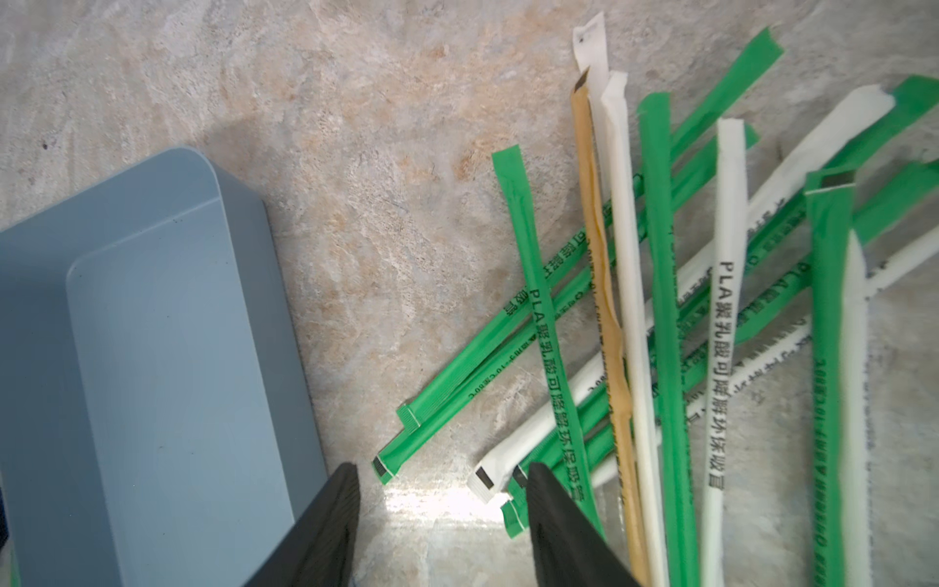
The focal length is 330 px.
* **end effector lateral offset to the green straw near column 829, row 186:** right by 15 cm
* **the green straw near column 829, row 186 along-axis offset from the fingertips:** 7 cm
* **gripper line to the green straw near column 829, row 186, vertical (wrist cam):** up by 7 cm
* **planar gripper move to the white straw near column 614, row 101:** right by 7 cm and up by 9 cm
* **jaw tips to the white straw near column 614, row 101 forward along the tool axis:** 11 cm
